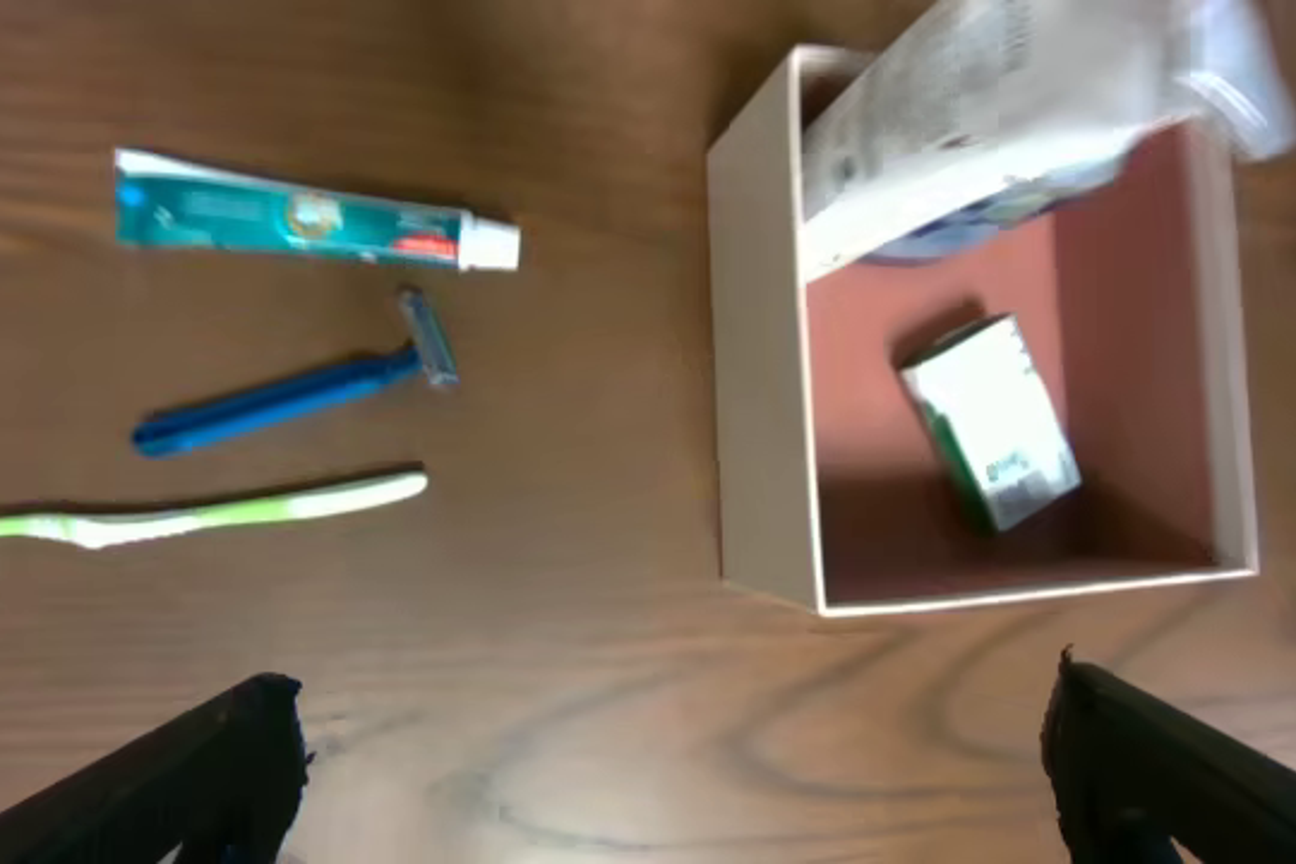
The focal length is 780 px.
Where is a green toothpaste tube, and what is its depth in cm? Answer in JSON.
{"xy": [190, 205], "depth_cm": 28.2}
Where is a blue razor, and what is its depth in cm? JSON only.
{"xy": [207, 423], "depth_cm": 28.3}
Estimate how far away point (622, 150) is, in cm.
33.9
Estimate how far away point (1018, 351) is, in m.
0.353
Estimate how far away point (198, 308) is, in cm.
28.9
